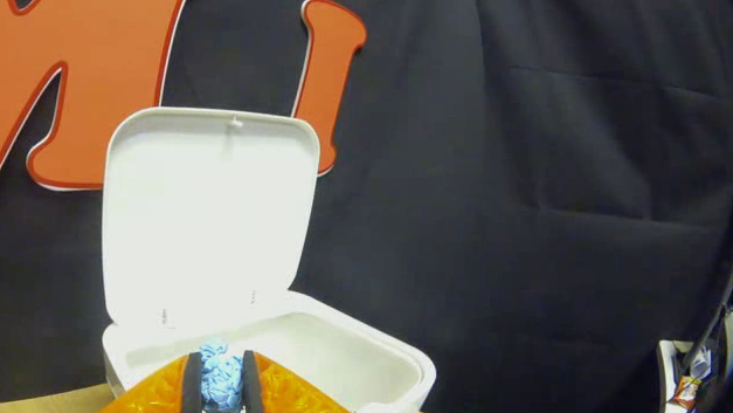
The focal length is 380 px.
Depth-wise, how much farther is the point at x=327, y=107 than the point at x=175, y=266? Reply in plain English. -> Depth-wise, the point at x=327, y=107 exceeds the point at x=175, y=266 by 11.8 inches.
Which of these two is further from the camera: the bin at x=373, y=374, the point at x=505, y=295? Reply in plain English. -> Given the bin at x=373, y=374 and the point at x=505, y=295, the farther one from the lens is the point at x=505, y=295.
What's the camera depth reading for the lid at x=207, y=217? Reply in plain English. -> The z-distance from the camera to the lid at x=207, y=217 is 10.8 inches.
